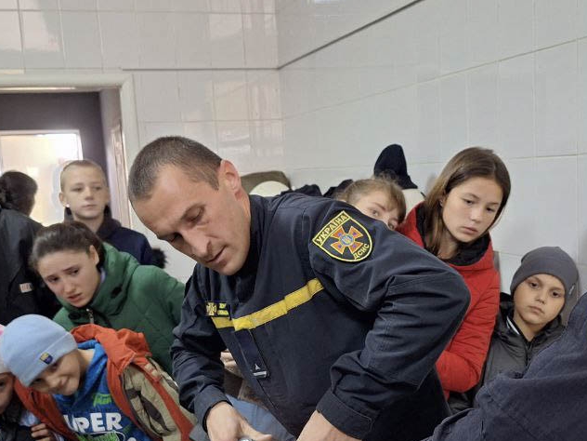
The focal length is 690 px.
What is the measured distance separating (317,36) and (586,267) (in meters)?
2.53

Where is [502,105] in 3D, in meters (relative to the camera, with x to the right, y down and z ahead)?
(0.73, -0.40, 2.39)

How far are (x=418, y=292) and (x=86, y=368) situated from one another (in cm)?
123

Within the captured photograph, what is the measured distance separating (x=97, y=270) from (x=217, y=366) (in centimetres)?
91

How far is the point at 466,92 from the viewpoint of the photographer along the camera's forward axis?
2603 mm

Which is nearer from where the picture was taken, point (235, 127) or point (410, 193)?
point (410, 193)

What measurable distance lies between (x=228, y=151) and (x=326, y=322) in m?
3.51

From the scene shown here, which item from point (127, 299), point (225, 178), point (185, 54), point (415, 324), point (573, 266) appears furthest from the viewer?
point (185, 54)

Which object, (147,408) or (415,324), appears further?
(147,408)

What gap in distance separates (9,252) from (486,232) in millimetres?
1814

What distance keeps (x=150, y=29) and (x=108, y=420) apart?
126 inches

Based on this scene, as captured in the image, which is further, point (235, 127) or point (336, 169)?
point (235, 127)

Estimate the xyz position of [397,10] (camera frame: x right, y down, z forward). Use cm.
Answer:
(47, -92, 310)

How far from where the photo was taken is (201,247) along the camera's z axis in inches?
54.0

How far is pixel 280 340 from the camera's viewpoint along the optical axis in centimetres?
141

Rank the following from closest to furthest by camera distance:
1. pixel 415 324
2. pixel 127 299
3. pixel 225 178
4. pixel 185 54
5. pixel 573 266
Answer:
1. pixel 415 324
2. pixel 225 178
3. pixel 573 266
4. pixel 127 299
5. pixel 185 54

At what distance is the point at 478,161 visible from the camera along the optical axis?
208 cm

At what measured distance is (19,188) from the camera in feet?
12.0

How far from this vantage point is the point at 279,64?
488 centimetres

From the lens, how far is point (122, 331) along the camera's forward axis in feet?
7.27

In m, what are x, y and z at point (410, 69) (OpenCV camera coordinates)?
(0.51, -0.65, 3.01)

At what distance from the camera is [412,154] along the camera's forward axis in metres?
3.03

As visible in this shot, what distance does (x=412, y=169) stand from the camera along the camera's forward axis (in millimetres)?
3031
